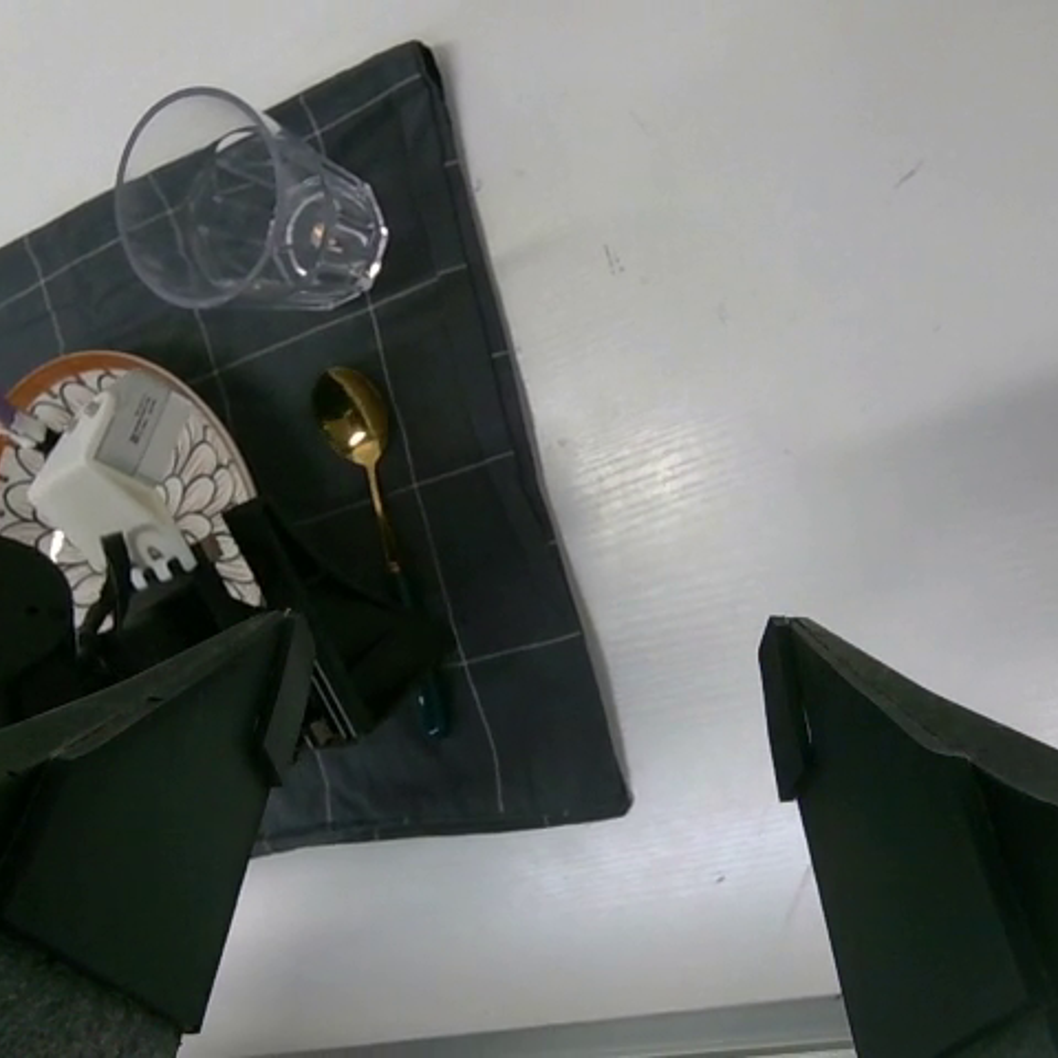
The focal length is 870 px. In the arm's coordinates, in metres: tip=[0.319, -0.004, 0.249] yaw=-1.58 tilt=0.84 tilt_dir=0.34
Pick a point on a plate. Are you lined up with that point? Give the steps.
Plate: at (206, 483)
Spot straight below the gripper: (756, 519)
Gap right in the image ~ -0.282 m
Gap up in the image ~ 0.010 m
Image right, in the arm's axes = (cos(yaw), sin(yaw)) = (cos(-1.58), sin(-1.58)) = (-0.009, -1.000)
Image up, in the arm's axes = (-sin(yaw), cos(yaw)) = (1.000, -0.009)
Move = gap right * image right + gap up * image up = -0.282 * (-0.009, -1.000) + 0.010 * (1.000, -0.009) = (0.013, 0.282) m
Goal = tip + move = (0.319, -0.004) + (0.013, 0.282) = (0.332, 0.278) m
Length of the move = sqrt(0.013**2 + 0.282**2) = 0.282 m
Lined up (within 0.02 m)? 0.282 >= 0.02, so no
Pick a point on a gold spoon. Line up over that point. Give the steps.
Gold spoon: at (349, 406)
Spot straight below the gripper: (756, 519)
Gap right in the image ~ -0.188 m
Gap up in the image ~ 0.048 m
Image right, in the arm's axes = (cos(yaw), sin(yaw)) = (cos(-1.58), sin(-1.58)) = (-0.009, -1.000)
Image up, in the arm's axes = (-sin(yaw), cos(yaw)) = (1.000, -0.009)
Move = gap right * image right + gap up * image up = -0.188 * (-0.009, -1.000) + 0.048 * (1.000, -0.009) = (0.050, 0.188) m
Goal = tip + move = (0.319, -0.004) + (0.050, 0.188) = (0.369, 0.184) m
Length of the move = sqrt(0.050**2 + 0.188**2) = 0.195 m
Already lined up (within 0.02 m)? 0.195 >= 0.02, so no
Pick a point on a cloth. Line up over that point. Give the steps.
Cloth: at (525, 759)
Spot straight below the gripper: (756, 519)
Gap right in the image ~ -0.104 m
Gap up in the image ~ -0.117 m
Image right, in the arm's axes = (cos(yaw), sin(yaw)) = (cos(-1.58), sin(-1.58)) = (-0.009, -1.000)
Image up, in the arm's axes = (-sin(yaw), cos(yaw)) = (1.000, -0.009)
Move = gap right * image right + gap up * image up = -0.104 * (-0.009, -1.000) + (-0.117) * (1.000, -0.009) = (-0.116, 0.105) m
Goal = tip + move = (0.319, -0.004) + (-0.116, 0.105) = (0.203, 0.101) m
Length of the move = sqrt((-0.116)**2 + 0.105**2) = 0.156 m
Already lined up (within 0.02 m)? 0.156 >= 0.02, so no
